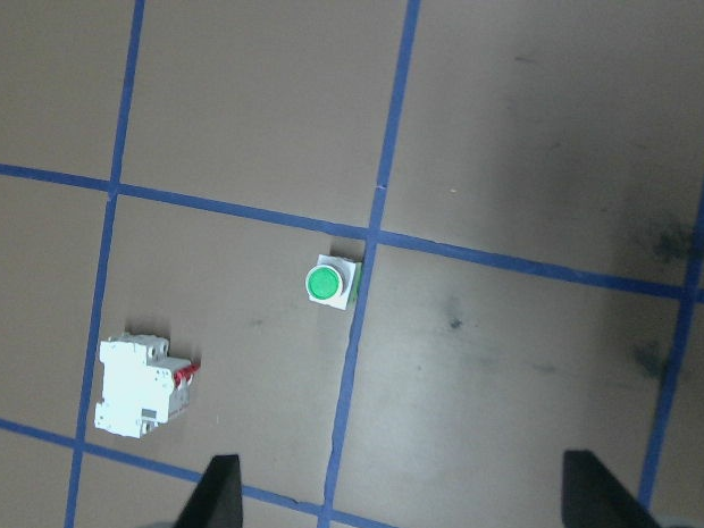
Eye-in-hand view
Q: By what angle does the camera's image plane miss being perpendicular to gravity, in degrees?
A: 11
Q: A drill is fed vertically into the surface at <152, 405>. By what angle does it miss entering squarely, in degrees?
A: 6
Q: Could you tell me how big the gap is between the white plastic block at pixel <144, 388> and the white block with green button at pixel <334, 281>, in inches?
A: 5.3
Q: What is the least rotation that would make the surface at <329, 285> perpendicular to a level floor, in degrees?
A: 84
